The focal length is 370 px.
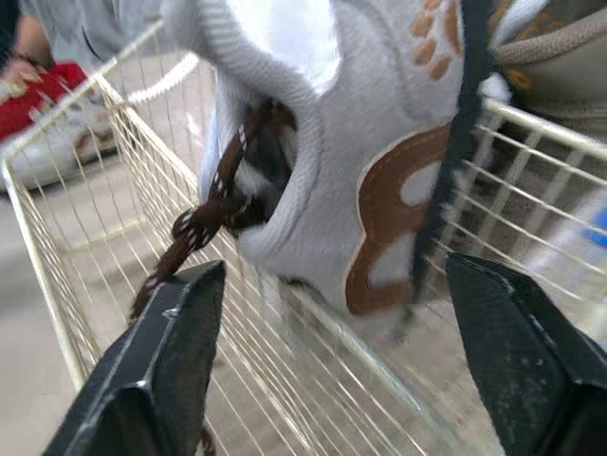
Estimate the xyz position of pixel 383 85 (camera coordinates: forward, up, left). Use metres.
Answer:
(0.080, 0.032, -0.018)

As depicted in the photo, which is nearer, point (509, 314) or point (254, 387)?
point (509, 314)

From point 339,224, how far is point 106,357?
0.192 ft

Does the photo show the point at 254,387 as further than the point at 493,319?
Yes

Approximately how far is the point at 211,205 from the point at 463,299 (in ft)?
0.211

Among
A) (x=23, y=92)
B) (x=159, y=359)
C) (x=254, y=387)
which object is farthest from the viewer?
(x=23, y=92)

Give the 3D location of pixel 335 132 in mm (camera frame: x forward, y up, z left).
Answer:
(79, 21, -7)

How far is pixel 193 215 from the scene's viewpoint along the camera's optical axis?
0.278 ft

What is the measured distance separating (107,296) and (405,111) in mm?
255

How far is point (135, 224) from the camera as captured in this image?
0.317 meters

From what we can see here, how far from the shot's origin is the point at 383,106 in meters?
0.082

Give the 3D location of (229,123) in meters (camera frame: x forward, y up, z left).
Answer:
(0.090, 0.026, 0.017)

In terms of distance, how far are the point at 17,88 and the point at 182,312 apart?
0.443m

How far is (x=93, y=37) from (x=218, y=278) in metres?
0.937

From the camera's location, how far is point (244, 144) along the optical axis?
86 millimetres

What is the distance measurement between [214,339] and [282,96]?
0.057 meters

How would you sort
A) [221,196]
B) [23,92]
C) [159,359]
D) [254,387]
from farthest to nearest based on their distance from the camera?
[23,92], [254,387], [221,196], [159,359]

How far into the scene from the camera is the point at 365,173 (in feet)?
0.293

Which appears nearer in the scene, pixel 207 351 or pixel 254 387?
pixel 207 351

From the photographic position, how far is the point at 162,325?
0.214 feet

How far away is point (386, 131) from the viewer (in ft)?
0.281

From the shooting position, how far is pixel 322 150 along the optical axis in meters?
0.080

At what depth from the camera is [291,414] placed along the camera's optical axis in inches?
8.24
